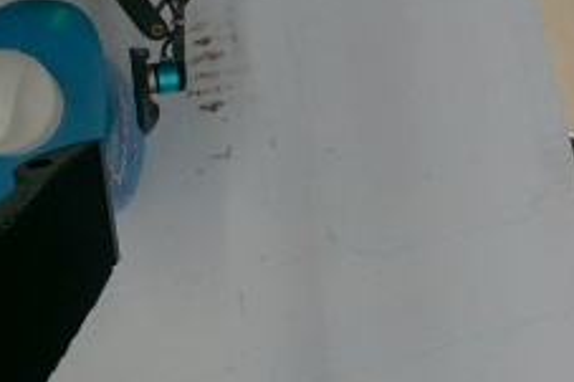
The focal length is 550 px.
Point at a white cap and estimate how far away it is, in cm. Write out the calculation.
Location: (1, 94)
Endpoints: (1, 49), (1, 153)
Size in pixels = 153 - 49 = 104 px
Physical size ≈ 3.2 cm
Distance = focal length × physical size / size in pixels = 550 × 3.2 / 104 = 16.9 cm
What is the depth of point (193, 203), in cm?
35.8
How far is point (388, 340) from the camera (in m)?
0.370
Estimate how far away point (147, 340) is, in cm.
34.0
